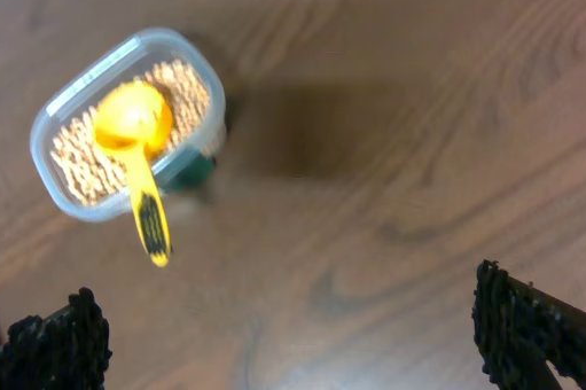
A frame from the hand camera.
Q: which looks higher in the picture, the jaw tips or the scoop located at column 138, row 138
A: The scoop located at column 138, row 138.
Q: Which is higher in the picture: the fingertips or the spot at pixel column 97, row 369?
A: The fingertips.
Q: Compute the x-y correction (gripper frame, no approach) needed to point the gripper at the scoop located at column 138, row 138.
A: Left: 0.117 metres and down: 0.025 metres.
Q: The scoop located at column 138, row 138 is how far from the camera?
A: 0.312 metres.
